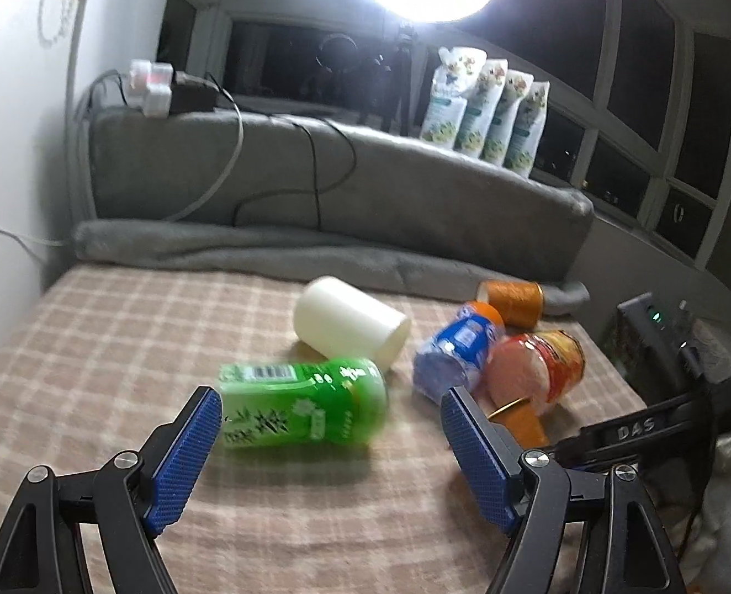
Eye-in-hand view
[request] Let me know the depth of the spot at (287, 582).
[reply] 14.7 cm
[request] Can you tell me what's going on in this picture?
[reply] A black gripper with blue ridged pads reaches toward a green container with other containers lying nearby on a checked cloth, in front of a grey padded backrest and dark windows.
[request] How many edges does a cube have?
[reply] A cube has twelve edges.
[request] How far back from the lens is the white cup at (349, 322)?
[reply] 29.1 cm
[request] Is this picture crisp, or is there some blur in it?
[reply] It's somewhat blurry, especially around the items lying on the checked cloth.
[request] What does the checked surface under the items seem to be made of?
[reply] Woven fabric
